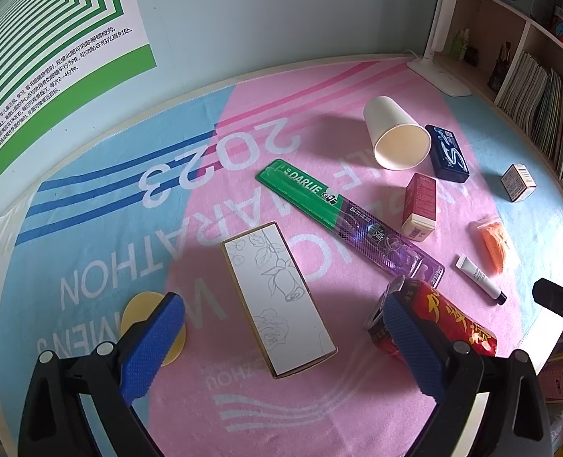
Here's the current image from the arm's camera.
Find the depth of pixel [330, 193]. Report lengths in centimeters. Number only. 26.3
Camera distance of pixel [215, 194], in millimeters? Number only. 275
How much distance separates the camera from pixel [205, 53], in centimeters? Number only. 36.0
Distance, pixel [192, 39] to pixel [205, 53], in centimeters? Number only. 4.0
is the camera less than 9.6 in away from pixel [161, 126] No
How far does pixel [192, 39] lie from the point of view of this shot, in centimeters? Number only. 32.6
